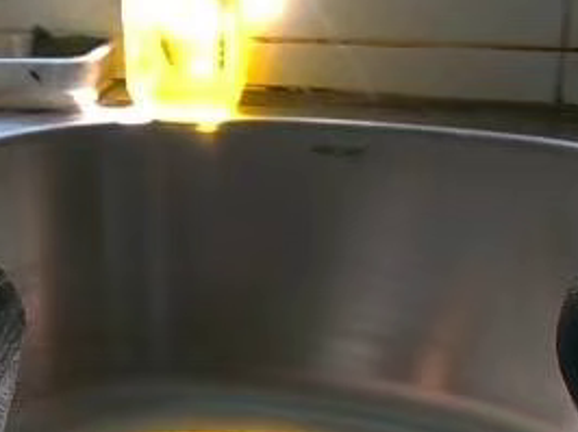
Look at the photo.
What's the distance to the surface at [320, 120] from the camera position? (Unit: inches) 20.5 in
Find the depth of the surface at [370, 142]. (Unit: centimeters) 51.2 cm
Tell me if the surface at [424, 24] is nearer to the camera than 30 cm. No
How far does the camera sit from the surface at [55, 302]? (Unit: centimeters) 52.4 cm
